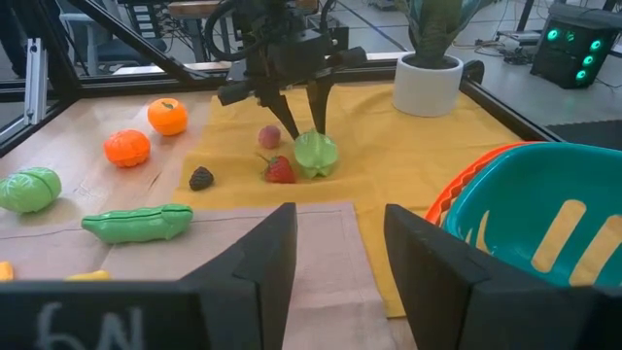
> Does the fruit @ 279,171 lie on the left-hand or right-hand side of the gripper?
Left
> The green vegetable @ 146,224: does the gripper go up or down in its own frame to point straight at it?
Down
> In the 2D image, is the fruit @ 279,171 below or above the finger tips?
Above
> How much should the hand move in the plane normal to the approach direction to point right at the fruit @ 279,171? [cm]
Left by 4 cm and down by 7 cm
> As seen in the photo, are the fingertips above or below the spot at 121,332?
Above
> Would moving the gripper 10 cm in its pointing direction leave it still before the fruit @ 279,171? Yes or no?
Yes
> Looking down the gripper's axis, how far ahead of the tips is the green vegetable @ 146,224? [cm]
15 cm
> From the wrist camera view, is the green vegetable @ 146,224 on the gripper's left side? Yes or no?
Yes
